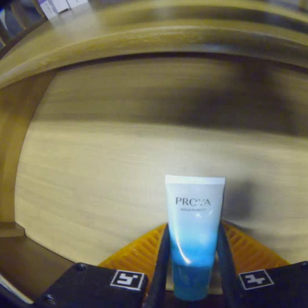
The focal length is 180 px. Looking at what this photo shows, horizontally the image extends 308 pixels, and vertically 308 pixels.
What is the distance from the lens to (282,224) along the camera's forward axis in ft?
0.380

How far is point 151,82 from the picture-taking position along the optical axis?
0.596ft

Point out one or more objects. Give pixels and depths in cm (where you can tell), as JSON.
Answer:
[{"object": "open wooden drawer", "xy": [191, 148], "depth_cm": 15.5}, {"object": "white-to-blue plastic cosmetic tube", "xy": [193, 231]}, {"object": "wooden countertop", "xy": [191, 15]}]

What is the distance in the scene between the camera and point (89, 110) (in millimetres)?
197

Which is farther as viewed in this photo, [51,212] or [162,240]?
[51,212]

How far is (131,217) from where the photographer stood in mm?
155

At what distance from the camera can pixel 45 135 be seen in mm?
214

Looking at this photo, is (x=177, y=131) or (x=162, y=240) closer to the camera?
(x=162, y=240)

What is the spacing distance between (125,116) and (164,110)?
4.2 centimetres

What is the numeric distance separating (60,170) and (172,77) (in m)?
0.173

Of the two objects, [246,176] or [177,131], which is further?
[177,131]

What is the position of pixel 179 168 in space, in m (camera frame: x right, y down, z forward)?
(0.022, 0.015, 0.154)

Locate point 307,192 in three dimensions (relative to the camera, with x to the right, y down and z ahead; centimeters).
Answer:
(13.7, 4.2, 11.5)

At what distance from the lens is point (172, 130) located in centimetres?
16.3

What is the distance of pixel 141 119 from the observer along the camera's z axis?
17.5 centimetres

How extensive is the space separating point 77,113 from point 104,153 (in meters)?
0.076

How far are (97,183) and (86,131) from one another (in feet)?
0.220

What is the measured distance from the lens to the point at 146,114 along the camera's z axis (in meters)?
0.175
